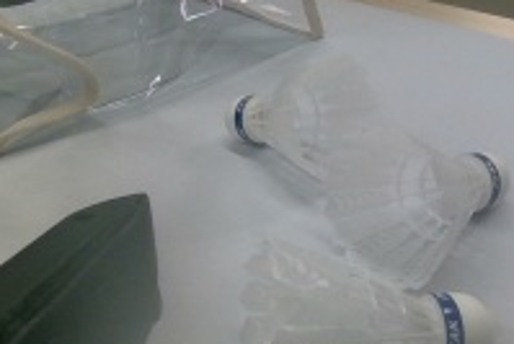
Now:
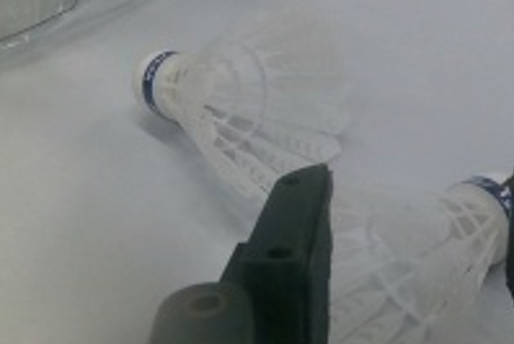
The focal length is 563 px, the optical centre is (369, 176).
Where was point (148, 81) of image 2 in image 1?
[239, 113]
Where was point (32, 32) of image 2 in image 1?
[140, 97]
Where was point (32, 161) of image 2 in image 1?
[153, 169]
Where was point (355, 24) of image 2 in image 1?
[376, 88]
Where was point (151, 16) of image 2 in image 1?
[225, 87]
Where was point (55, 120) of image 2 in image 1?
[166, 146]
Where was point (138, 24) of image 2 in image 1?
[217, 91]
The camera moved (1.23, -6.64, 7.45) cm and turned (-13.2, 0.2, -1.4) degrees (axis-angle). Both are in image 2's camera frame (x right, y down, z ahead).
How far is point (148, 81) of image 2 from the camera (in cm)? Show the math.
Match in image 1: (239, 113)
Lens distortion: small
With the camera's turn undone = (239, 113) rotated by (13.2, -0.2, 1.4) degrees = (233, -28)
Parallax in y = -28 - 81 = -109 px
Pixels from centre = -28 - 176 = -204 px
Depth = (focal length * move down - pixels from centre * move ahead) / parallax = (563 * (-6.64) - (-204) * 7.45) / (-109) = (-3738.32 - (-1519.8)) / (-109) = -2218.52 / (-109) = 20.4 cm
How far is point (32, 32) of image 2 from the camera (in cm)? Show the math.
Match in image 1: (140, 97)
Lens distortion: small
With the camera's turn undone = (140, 97) rotated by (13.2, -0.2, 1.4) degrees = (127, -49)
Parallax in x = 127 - 32 = 95 px
Pixels from centre = 127 - 369 = -242 px
Depth = (focal length * move right - pixels from centre * move ahead) / parallax = (563 * 1.23 - (-242) * 7.45) / 95 = (692.49 - (-1802.9)) / 95 = 2495.39 / 95 = 26.3 cm
